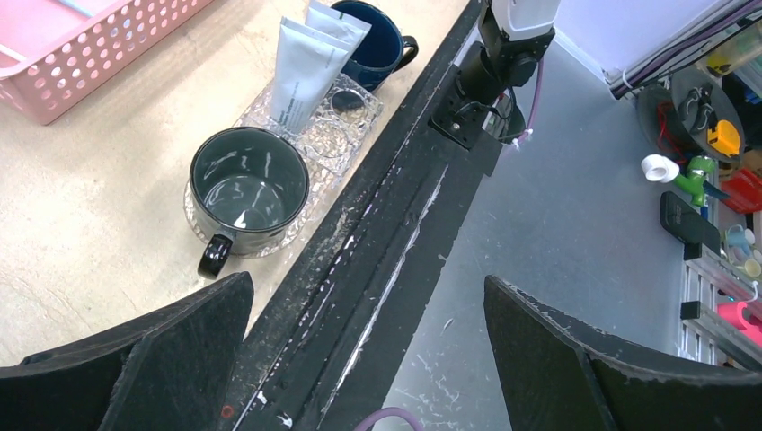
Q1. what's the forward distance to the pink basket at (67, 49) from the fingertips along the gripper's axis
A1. 212 mm.

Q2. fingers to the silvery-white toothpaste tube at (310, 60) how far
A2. 198 mm.

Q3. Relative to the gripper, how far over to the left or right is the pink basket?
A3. 237 mm left.

